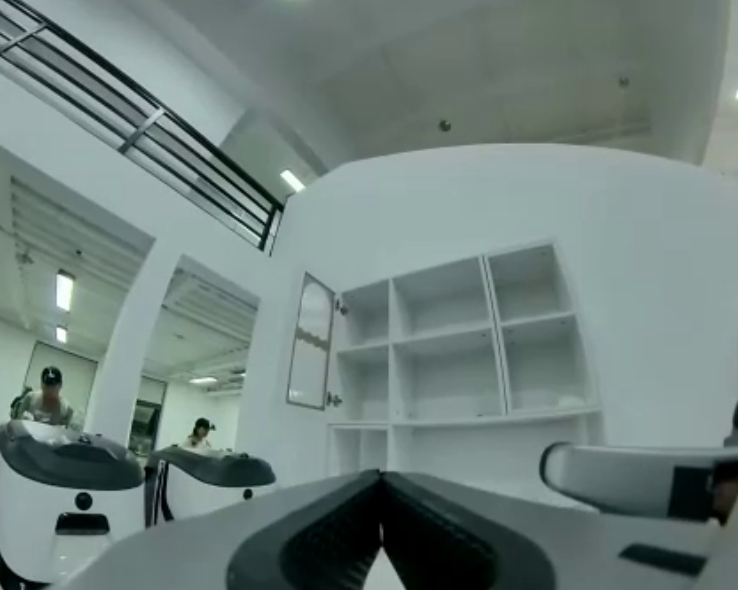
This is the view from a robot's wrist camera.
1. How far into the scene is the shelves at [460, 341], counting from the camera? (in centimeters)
~99.3 centimeters
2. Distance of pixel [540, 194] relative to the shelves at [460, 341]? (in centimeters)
~98.8 centimeters
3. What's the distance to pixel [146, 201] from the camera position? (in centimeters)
~155.4 centimeters
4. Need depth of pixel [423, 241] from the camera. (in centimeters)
~155.5 centimeters
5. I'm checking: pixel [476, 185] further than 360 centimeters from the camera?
No
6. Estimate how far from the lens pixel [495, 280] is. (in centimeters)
~112.1 centimeters
